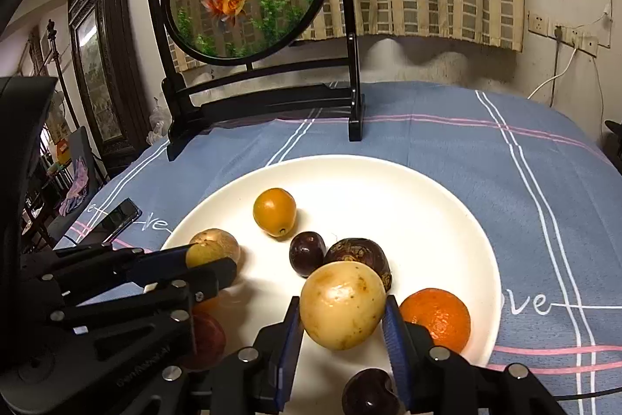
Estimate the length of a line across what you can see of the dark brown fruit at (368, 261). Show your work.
True size ≈ 4.2 cm
Endpoints: (333, 245), (390, 271)
Size in pixels = √((390 − 333)² + (271 − 245)²) = 63 px
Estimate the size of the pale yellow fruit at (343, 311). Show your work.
True size ≈ 3.5 cm
Endpoints: (343, 261), (343, 349)
Size in pixels = 349 − 261 = 88 px
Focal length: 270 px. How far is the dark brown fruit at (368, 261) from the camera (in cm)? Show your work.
Depth = focal length × true size ÷ size in pixels = 270 × 4.2 ÷ 63 = 18.0 cm
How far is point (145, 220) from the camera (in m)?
0.274
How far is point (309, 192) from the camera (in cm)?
24.9
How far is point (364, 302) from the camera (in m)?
0.097
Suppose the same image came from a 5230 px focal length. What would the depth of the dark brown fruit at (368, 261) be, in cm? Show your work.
Depth = focal length × true size ÷ size in pixels = 5230 × 4.2 ÷ 63 = 348.7 cm
